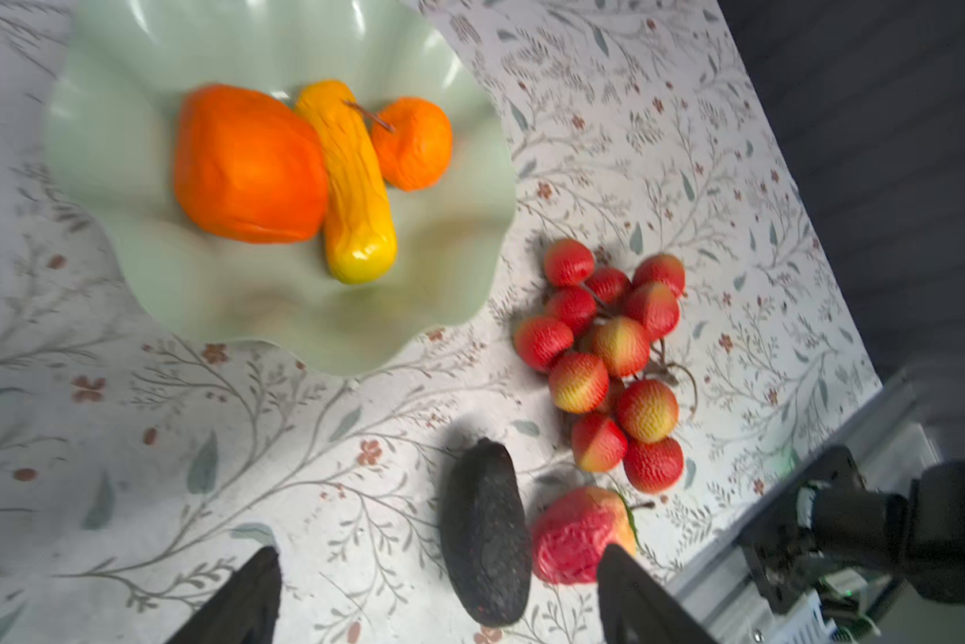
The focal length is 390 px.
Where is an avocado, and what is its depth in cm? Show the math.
Position in the image: (485, 533)
Edges: (440, 546), (527, 524)
Size in the image = √((527 - 440)² + (546 - 524)²) = 90 px
Physical size ≈ 5.1 cm
Depth = focal length × physical size / size in the image = 390 × 5.1 / 90 = 22.1 cm
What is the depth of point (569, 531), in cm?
24.4
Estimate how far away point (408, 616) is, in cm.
23.1
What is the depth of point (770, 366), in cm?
40.8
